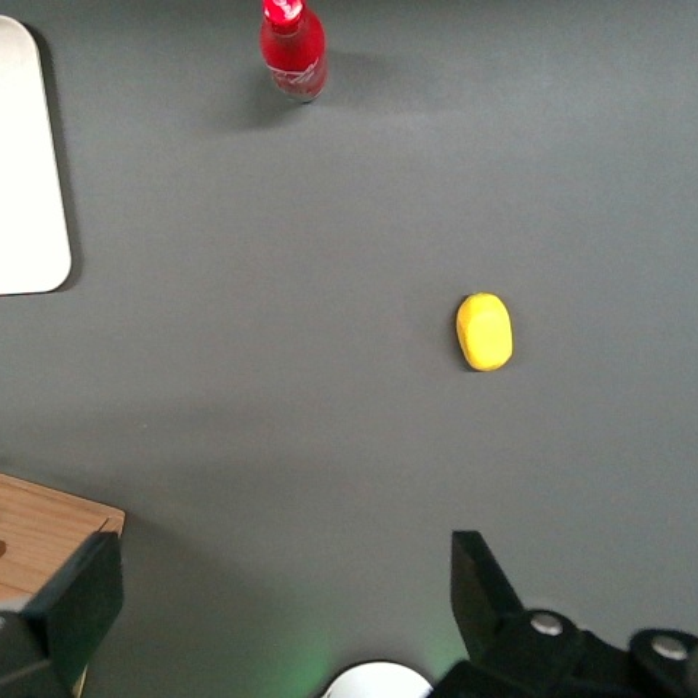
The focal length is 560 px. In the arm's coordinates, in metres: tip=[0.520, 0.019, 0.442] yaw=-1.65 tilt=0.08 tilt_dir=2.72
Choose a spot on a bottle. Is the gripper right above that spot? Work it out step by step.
Bottle: at (294, 32)
Where the gripper would land: (319, 313)
Error right in the picture ≈ -0.010 m
Error up in the picture ≈ 0.222 m
Picture right, in the arm's axes = (cos(yaw), sin(yaw)) = (cos(-1.65), sin(-1.65)) = (-0.079, -0.997)
Picture up, in the arm's axes = (-sin(yaw), cos(yaw)) = (0.997, -0.079)
Move = error right * picture right + error up * picture up = -0.010 * (-0.079, -0.997) + 0.222 * (0.997, -0.079) = (0.222, -0.008) m
Target = tip + move = (0.520, 0.019) + (0.222, -0.008) = (0.742, 0.011) m
Length of the move = sqrt(0.222^2 + (-0.008)^2) = 0.222 m
Lined up (within 0.02 m)? 0.222 >= 0.02, so no
